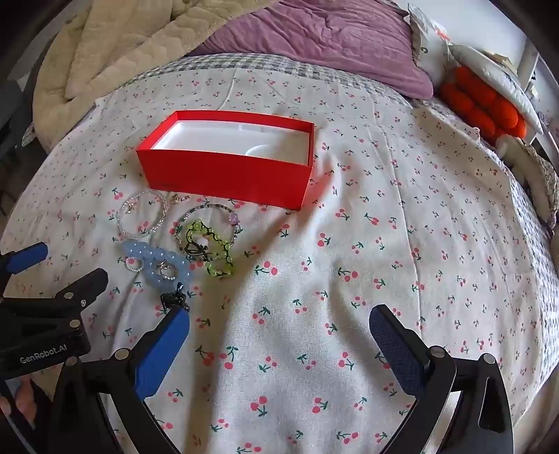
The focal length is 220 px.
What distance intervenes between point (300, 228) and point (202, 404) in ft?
0.574

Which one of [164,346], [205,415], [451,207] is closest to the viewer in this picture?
[164,346]

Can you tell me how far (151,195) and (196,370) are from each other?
0.631 ft

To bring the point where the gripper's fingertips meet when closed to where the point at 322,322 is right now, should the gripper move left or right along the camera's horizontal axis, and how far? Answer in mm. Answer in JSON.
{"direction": "right", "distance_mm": 33}

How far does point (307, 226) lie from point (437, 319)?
17.1 cm

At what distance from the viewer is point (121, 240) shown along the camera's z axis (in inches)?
7.21

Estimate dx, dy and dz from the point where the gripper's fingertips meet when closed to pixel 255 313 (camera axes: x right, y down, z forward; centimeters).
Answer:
(-2.0, 1.5, 3.0)

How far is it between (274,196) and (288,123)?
3.86 inches

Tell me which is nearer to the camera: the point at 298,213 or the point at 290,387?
the point at 290,387

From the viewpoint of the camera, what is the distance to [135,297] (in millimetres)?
158

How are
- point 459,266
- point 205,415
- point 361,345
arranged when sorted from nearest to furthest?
1. point 205,415
2. point 361,345
3. point 459,266

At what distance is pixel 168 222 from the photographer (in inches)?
7.82

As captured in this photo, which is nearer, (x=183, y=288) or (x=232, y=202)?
(x=183, y=288)

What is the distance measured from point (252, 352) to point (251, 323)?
0.073 ft

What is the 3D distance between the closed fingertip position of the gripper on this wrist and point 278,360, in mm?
53

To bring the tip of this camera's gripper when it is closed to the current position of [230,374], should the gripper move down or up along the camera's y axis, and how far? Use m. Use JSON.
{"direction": "down", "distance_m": 0.054}

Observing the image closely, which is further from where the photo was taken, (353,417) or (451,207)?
(451,207)

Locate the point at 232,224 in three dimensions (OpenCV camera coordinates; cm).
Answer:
(-4.7, -2.1, 20.4)

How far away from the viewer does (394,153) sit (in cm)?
28.9

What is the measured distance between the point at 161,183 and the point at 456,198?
1.386 feet

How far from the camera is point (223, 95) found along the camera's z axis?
0.327 metres

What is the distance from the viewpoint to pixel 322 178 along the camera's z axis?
0.813ft

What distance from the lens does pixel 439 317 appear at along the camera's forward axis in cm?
17.2

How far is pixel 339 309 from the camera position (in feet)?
0.572

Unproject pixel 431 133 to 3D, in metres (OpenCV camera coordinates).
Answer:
(0.323, -0.242, 0.329)

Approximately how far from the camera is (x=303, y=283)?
0.182 m

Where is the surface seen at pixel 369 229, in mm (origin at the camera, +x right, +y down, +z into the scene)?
(95, -18, 218)
